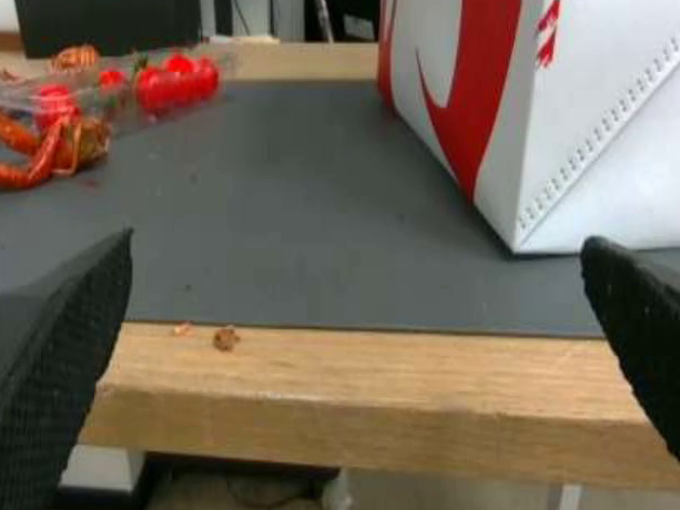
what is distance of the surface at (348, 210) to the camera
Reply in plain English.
The camera sees the surface at (348, 210) at a depth of 30.0 cm.
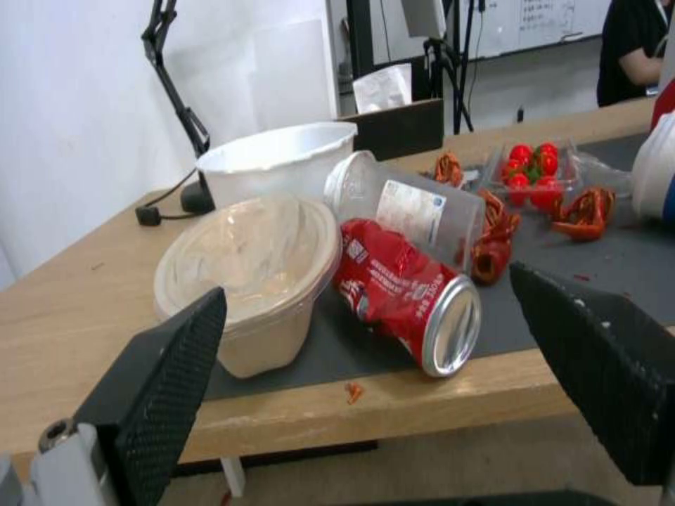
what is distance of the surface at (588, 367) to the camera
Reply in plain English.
The camera sees the surface at (588, 367) at a depth of 8.1 cm.
